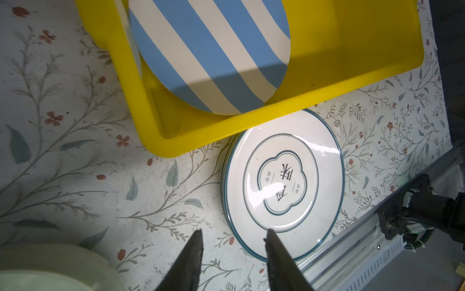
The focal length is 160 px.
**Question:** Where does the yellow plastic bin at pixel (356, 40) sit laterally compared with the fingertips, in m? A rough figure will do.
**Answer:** right: 0.22 m

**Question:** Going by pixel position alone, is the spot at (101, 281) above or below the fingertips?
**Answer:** below

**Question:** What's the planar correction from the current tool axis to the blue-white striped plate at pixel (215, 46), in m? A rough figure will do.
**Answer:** left: 0.02 m and up: 0.10 m

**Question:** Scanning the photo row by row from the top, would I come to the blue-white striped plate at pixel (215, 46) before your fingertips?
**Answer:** yes

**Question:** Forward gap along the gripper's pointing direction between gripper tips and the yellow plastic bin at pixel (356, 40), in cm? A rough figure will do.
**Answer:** about 26 cm

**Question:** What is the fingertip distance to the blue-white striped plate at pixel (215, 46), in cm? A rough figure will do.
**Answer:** about 20 cm

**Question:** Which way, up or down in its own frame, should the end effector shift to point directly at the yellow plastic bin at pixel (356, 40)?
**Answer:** up

